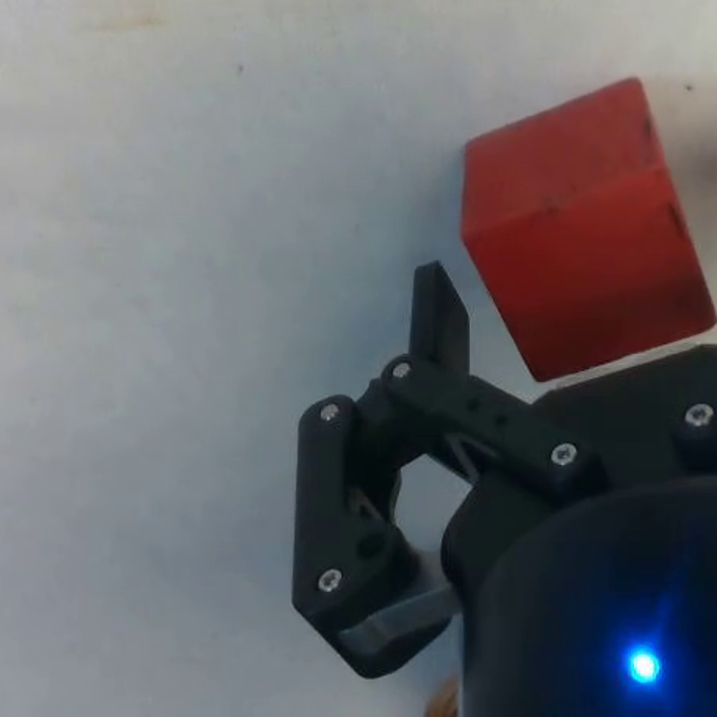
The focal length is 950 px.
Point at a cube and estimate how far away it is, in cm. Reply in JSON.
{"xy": [587, 227], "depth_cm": 21.2}
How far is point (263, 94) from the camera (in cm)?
24.8
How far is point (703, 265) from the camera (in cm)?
27.8
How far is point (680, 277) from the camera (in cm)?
21.9
